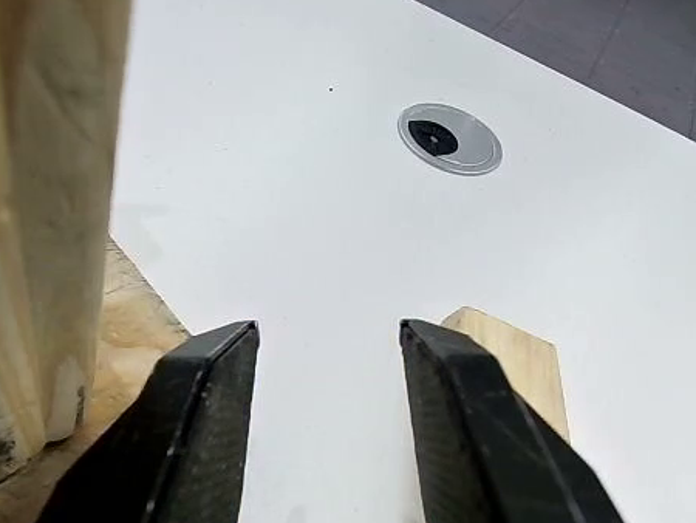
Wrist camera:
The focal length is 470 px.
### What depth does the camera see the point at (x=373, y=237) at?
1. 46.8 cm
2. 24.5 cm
2

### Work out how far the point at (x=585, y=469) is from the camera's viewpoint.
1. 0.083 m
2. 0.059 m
2

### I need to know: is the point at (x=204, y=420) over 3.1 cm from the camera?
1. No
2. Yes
2

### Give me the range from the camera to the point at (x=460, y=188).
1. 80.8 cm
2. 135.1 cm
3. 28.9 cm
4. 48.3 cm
3

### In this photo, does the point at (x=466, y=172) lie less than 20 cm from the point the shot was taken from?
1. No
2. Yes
1

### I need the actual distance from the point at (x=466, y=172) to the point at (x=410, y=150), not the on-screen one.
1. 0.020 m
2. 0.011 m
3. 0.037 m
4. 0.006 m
3

